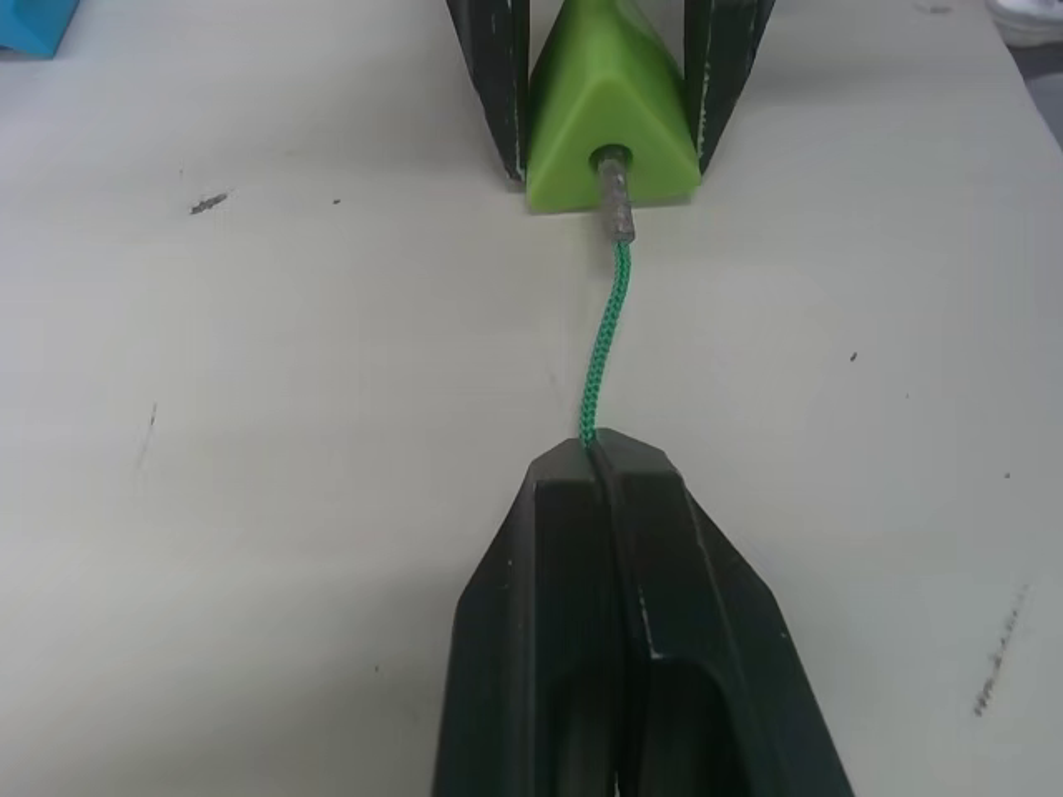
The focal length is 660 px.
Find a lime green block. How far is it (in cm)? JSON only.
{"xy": [607, 82], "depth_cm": 9.9}
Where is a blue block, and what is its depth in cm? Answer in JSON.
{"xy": [42, 29], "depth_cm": 14.5}
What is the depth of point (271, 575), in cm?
9.6
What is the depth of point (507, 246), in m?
0.119
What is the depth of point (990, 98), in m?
0.130
